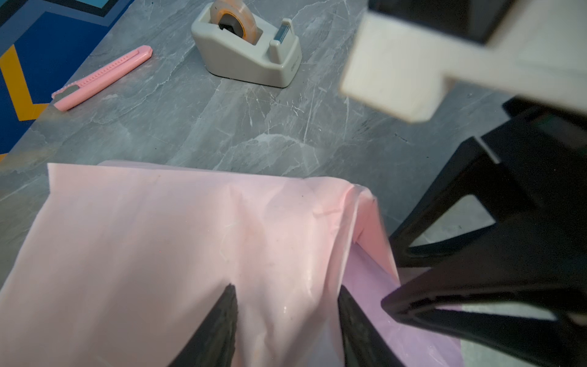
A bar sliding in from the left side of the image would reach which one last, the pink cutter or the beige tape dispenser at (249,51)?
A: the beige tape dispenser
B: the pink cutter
A
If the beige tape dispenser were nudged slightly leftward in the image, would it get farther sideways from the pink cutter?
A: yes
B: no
B
